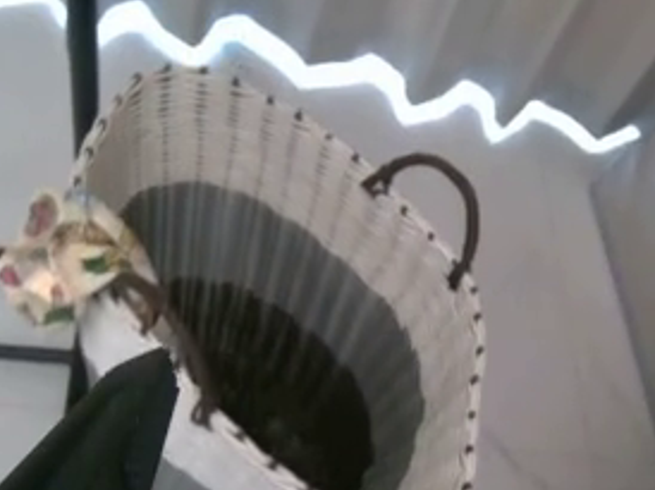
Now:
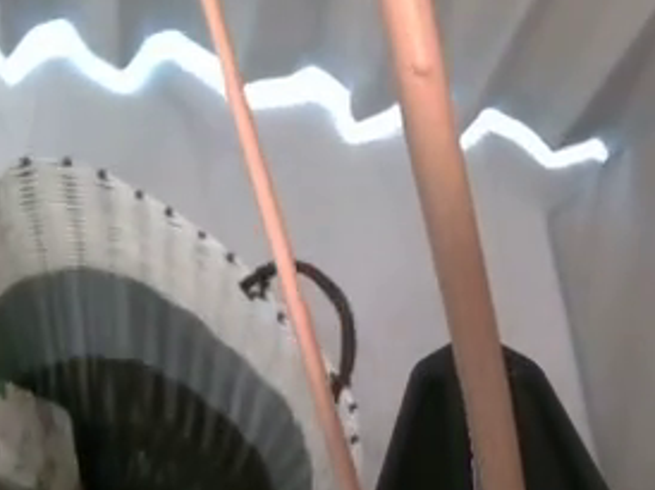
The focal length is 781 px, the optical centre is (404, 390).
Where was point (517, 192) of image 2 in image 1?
[562, 171]
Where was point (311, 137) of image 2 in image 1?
[370, 117]
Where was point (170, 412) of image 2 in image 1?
[261, 339]
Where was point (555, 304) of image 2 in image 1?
[599, 274]
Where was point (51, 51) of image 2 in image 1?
[126, 27]
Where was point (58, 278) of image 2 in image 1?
[177, 191]
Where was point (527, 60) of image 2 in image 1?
[572, 44]
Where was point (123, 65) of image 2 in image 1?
[195, 43]
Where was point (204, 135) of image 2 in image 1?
hidden
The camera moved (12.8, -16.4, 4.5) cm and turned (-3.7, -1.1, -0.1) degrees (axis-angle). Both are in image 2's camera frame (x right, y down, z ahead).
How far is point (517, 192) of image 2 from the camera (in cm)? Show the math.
Match in image 1: (562, 171)
Lens distortion: small
With the camera's turn undone = (562, 171) rotated by (3.7, 1.1, 0.1) degrees = (582, 115)
Parallax in y = 115 − 192 = -77 px
Pixels from centre = 115 − 390 = -275 px
Depth = (focal length × move down − pixels from centre × move ahead) ÷ parallax = (781 × (-16.4) − (-275) × 4.5) ÷ (-77) = (-12808.4 − (-1237.5)) ÷ (-77) = -11570.9 ÷ (-77) = 150.3 cm
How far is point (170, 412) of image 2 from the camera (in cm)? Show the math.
Match in image 1: (261, 339)
Lens distortion: small
With the camera's turn undone = (261, 339) rotated by (3.7, 1.1, 0.1) degrees = (276, 288)
Parallax in y = 288 − 412 = -124 px
Pixels from centre = 288 − 390 = -102 px
Depth = (focal length × move down − pixels from centre × move ahead) ÷ parallax = (781 × (-16.4) − (-102) × 4.5) ÷ (-124) = (-12808.4 − (-459)) ÷ (-124) = -12349.4 ÷ (-124) = 99.6 cm
